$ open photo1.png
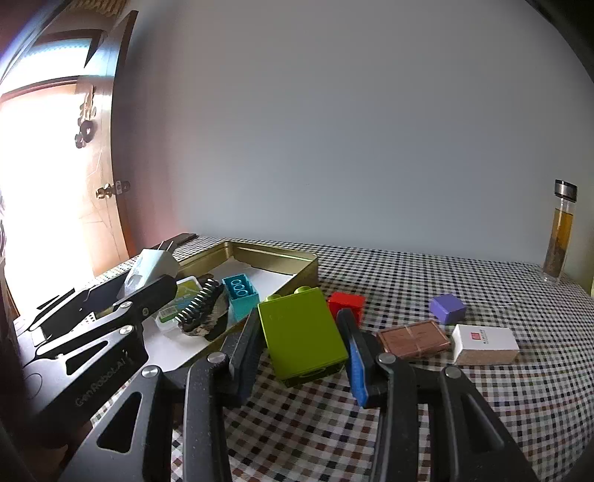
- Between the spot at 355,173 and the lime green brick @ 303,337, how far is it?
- The distance is about 42 cm.
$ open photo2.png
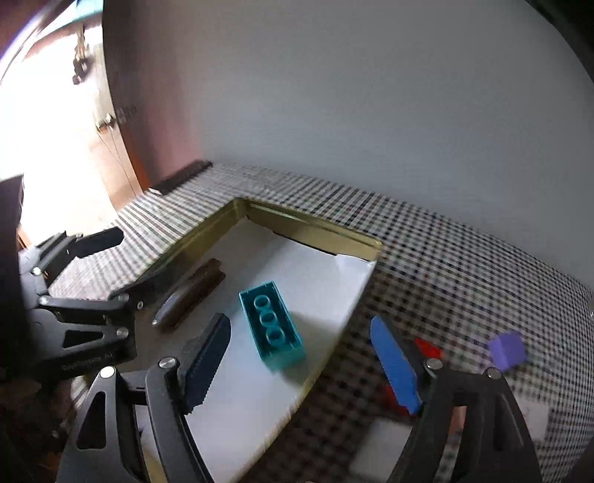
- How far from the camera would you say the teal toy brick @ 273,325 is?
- Roughly 16 cm from the viewpoint.
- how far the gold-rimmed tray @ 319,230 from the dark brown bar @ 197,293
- roughly 15 cm
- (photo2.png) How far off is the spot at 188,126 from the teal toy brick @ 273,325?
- About 61 cm apart.
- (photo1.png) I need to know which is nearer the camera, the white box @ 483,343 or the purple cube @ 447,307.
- That's the white box.
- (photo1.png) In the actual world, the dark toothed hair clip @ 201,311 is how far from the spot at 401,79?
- Estimated: 53 cm.
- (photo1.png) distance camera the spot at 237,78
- Close to 45 cm.
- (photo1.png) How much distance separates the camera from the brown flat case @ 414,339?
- Around 19 cm.
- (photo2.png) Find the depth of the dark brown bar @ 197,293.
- It's about 22 cm away.
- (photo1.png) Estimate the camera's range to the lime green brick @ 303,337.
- The lime green brick @ 303,337 sits about 9 cm away.
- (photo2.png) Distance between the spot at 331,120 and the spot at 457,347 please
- The distance is about 36 cm.
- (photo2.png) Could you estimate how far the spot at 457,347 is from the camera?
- 17 cm, roughly.
